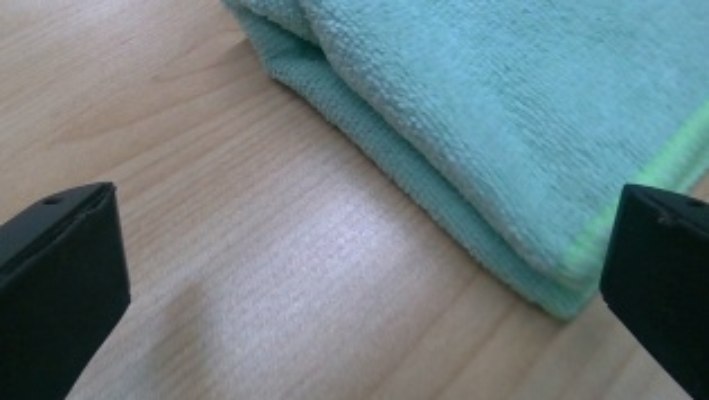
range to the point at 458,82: 11.8 centimetres
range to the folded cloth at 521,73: 12.0 centimetres
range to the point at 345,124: 13.1 centimetres
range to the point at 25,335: 6.1 centimetres
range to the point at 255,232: 12.3 centimetres
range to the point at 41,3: 15.3 centimetres
